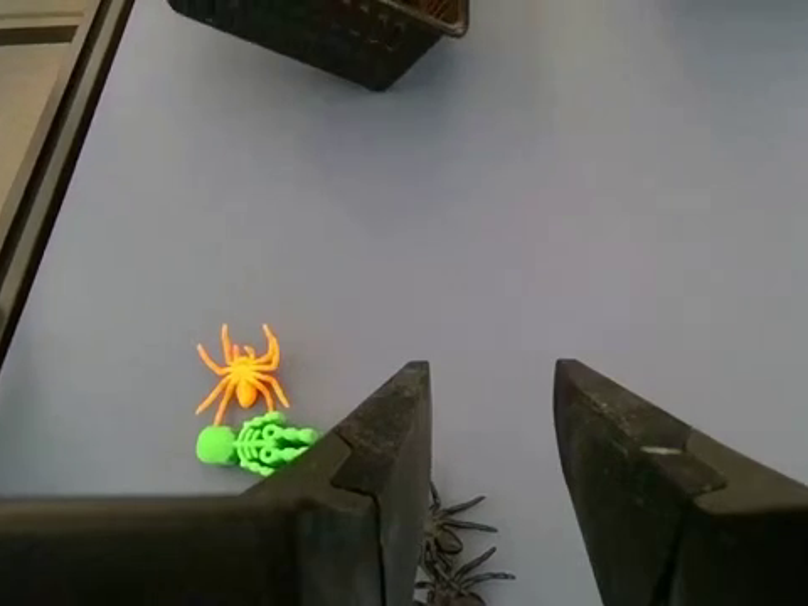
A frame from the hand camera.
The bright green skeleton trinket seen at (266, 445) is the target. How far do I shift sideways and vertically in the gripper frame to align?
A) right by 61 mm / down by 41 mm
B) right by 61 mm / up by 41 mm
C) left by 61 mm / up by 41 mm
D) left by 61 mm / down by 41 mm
D

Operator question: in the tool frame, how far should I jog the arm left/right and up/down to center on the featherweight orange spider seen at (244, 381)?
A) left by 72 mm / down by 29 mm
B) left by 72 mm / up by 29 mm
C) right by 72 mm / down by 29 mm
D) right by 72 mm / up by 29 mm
A

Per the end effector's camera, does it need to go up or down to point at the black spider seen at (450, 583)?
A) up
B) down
B

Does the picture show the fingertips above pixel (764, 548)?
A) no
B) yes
B

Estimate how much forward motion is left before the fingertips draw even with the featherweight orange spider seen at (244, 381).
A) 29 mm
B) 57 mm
B

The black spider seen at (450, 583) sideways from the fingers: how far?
Left by 7 mm.

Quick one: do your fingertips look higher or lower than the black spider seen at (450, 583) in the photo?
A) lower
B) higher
B

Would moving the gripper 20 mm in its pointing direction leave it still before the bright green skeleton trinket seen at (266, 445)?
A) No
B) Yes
B

